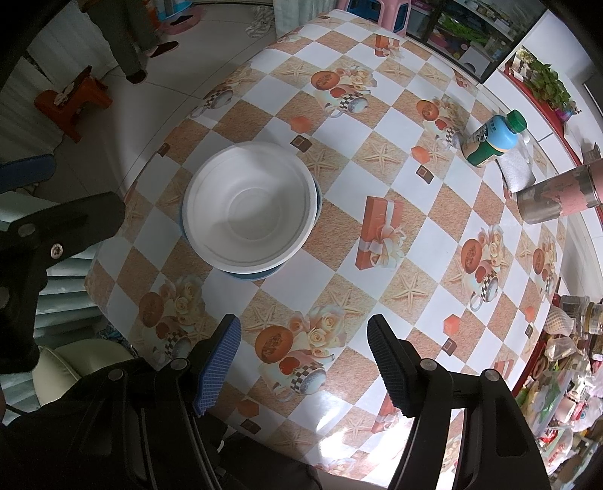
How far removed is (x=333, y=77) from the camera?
0.286 metres

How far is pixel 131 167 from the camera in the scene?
83.6 cm

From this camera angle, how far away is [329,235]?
0.272m

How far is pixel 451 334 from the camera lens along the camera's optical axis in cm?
26.5

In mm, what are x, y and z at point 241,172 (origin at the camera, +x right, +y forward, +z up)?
(-68, 235, 93)

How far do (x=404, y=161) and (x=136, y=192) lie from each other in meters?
0.389

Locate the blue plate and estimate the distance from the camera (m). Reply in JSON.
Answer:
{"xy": [249, 276], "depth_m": 0.222}

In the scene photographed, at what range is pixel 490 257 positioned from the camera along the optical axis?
0.893 ft

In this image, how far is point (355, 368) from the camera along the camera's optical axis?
0.262 metres

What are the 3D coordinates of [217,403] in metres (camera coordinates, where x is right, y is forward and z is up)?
(-0.118, 0.256, -0.199)

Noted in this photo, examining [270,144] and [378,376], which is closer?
[270,144]

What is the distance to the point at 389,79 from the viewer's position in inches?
11.39

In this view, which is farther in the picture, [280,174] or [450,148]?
[450,148]

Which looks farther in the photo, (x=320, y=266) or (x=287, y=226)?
(x=320, y=266)

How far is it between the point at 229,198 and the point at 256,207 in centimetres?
3.4

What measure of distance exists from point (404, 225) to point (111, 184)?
127.7 cm

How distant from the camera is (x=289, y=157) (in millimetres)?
211

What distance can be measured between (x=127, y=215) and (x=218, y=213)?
6.50 inches
